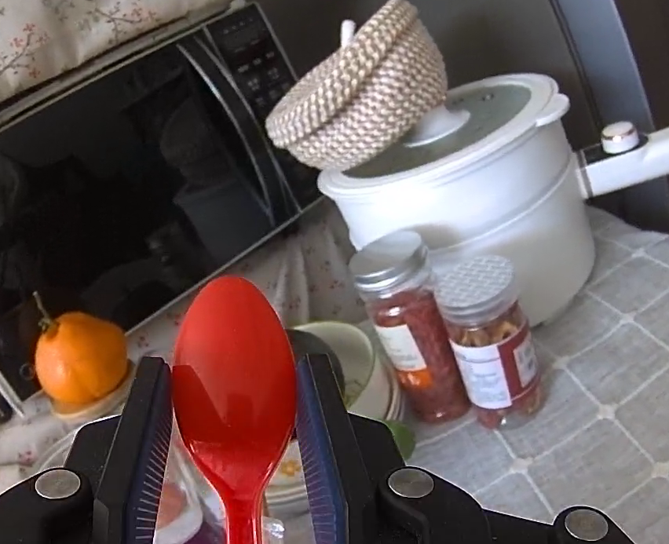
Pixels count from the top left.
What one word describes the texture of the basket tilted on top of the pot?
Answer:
Woven
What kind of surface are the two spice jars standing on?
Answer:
A grey patterned tablecloth
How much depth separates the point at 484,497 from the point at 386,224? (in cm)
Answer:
9.2 centimeters.
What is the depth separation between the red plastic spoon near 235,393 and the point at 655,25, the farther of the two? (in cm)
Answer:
45.0 centimeters.
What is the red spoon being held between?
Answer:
The red spoon is held between the two black jaws of the gripper.
